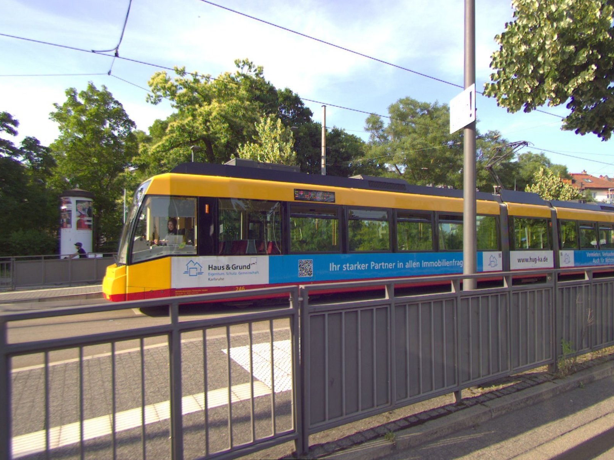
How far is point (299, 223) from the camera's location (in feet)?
40.2

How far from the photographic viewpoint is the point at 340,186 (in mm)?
10250

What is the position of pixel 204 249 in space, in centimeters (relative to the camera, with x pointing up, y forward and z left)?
(-41, 825, 225)

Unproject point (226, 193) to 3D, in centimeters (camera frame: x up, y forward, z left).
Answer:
(79, 847, 182)

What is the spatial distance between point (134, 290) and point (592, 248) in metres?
19.1

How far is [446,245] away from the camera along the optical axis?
12409 millimetres

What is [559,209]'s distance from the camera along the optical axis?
16.3 metres

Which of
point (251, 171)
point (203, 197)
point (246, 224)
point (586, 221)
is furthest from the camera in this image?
point (586, 221)

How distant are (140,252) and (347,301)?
5.13m

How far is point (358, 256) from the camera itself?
10377mm

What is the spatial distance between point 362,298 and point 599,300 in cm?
627

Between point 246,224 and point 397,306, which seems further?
point 246,224

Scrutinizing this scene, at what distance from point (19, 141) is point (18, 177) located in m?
1.90

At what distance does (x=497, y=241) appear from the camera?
13.8 meters

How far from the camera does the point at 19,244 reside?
18.4m

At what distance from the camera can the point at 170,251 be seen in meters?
7.96

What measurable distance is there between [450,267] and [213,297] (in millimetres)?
7878

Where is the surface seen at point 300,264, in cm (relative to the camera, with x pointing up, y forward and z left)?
(-82, 933, 17)

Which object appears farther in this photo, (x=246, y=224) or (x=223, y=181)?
(x=246, y=224)

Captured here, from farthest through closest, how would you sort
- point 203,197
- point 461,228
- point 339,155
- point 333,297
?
point 339,155, point 333,297, point 203,197, point 461,228

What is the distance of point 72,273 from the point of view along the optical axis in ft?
38.1

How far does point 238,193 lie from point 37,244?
52.8 ft

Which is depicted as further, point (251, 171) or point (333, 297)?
point (333, 297)
